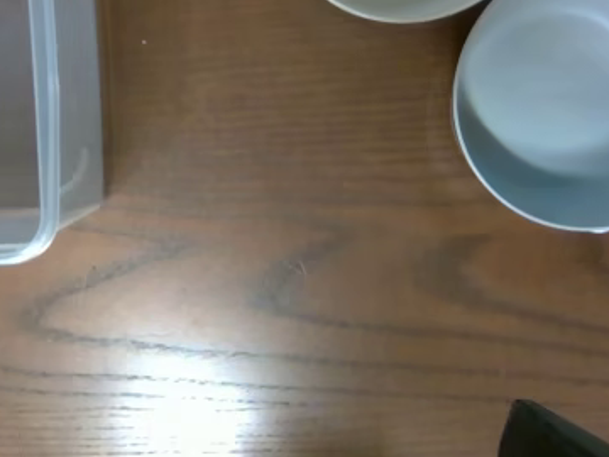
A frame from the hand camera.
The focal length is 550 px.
Can you measure pixel (x=213, y=109) to pixel (x=589, y=371)? Answer in cm. Just the number. -> 24.8
Pixel (x=425, y=122) and pixel (x=464, y=447): distance? Answer in cm. Just the number. -> 18.3
Camera distance of pixel (x=464, y=447)? Answer in cm. Just the number. -> 32.3
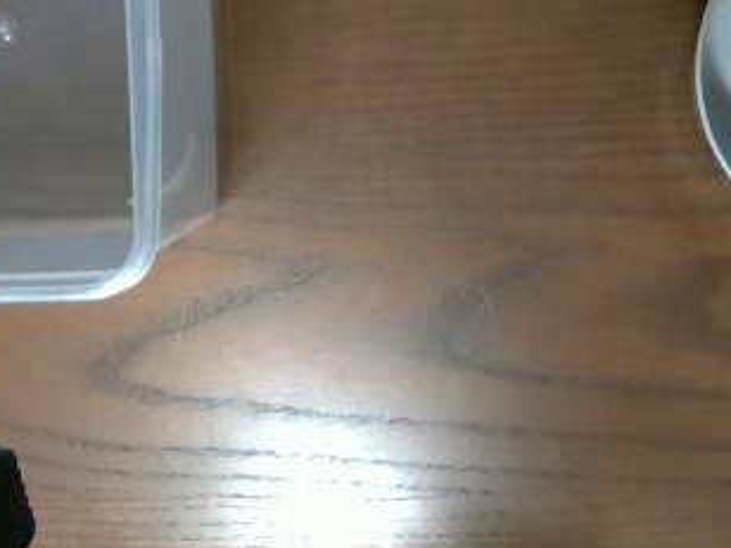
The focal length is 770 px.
Can you measure pixel (x=300, y=93) to pixel (x=687, y=274)? Answer in cm. Just the number. -> 16.5
Pixel (x=684, y=141) and pixel (x=188, y=390): distance? Answer in cm. Just the number. -> 22.2
Camera distance of pixel (x=188, y=390)? Answer in cm. Just the number. -> 32.7
